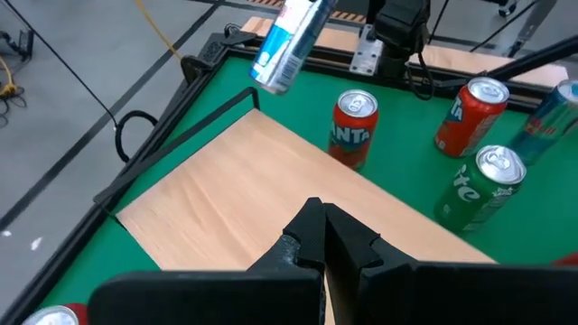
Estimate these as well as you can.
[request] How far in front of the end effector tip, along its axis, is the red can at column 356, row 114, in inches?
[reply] 11.7
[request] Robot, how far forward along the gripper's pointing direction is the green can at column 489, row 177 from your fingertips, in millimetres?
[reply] 211
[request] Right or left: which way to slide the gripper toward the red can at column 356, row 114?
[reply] right
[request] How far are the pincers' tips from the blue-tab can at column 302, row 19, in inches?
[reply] 10.4
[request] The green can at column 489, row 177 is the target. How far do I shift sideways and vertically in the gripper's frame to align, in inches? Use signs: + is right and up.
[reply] [8.5, -2.8]
